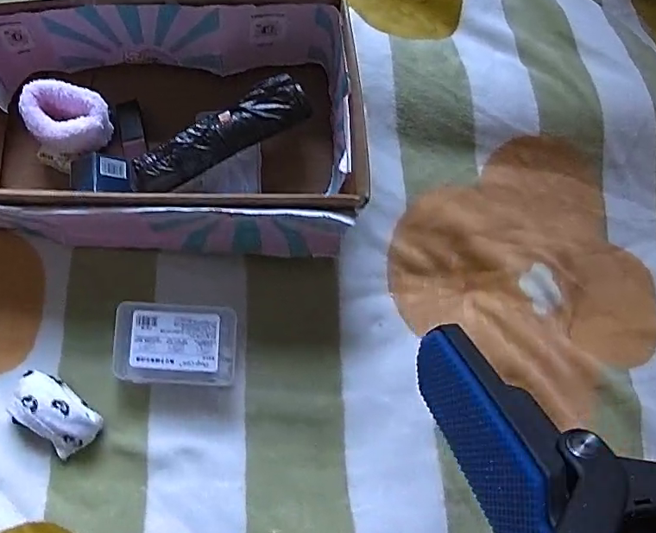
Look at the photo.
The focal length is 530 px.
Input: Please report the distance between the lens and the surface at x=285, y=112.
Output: about 39.3 cm
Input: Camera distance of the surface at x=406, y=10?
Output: about 49.9 cm
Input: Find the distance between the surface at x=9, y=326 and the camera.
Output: about 36.3 cm
